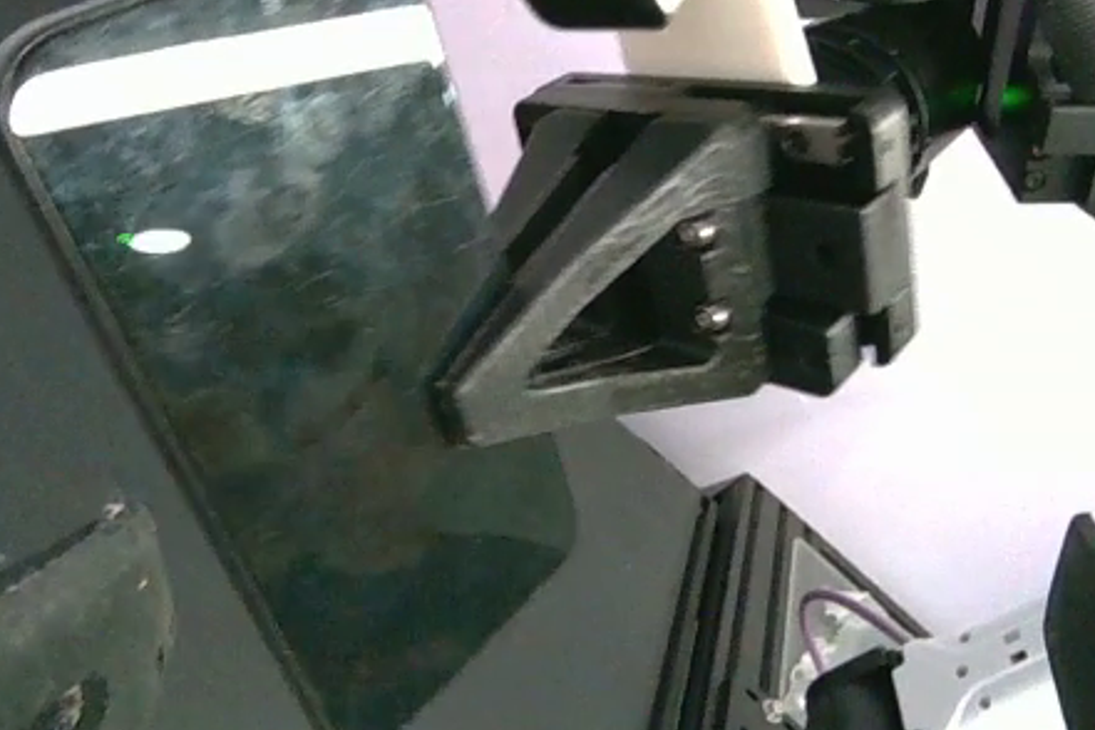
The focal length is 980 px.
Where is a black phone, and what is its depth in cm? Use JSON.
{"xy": [234, 140], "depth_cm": 14.8}
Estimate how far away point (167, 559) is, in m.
0.442
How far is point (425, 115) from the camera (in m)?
0.171
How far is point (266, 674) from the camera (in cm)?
43.8
